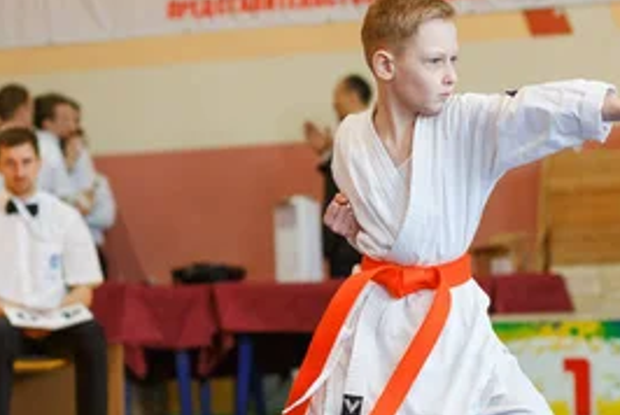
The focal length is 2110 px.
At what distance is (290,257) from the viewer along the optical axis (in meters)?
11.4

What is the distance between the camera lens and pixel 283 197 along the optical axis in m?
13.1

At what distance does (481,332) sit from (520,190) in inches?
319

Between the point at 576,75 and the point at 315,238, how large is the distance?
71.5 inches

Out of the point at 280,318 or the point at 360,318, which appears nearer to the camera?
the point at 360,318

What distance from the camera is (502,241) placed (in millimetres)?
11687

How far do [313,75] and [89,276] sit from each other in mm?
4836

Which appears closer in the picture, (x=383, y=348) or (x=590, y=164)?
(x=383, y=348)

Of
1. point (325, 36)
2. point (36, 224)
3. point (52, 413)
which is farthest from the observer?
point (325, 36)

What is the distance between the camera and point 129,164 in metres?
13.6

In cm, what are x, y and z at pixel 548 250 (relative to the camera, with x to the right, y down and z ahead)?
(133, 24, 1168)

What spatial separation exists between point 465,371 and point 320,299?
661cm

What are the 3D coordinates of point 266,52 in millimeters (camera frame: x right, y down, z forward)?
(-267, -964, 13127)

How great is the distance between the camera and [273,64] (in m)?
13.1

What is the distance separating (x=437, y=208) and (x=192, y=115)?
9.19 metres

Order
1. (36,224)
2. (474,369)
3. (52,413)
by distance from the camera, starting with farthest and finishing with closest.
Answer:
1. (52,413)
2. (36,224)
3. (474,369)

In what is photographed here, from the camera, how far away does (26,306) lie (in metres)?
8.30

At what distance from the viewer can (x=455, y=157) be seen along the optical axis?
430 centimetres

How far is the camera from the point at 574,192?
38.1 feet

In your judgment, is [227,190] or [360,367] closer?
[360,367]

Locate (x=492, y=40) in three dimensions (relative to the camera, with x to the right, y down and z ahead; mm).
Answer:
(1085, -989, 12465)

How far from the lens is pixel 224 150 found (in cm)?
1328

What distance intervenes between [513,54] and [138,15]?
2.57m
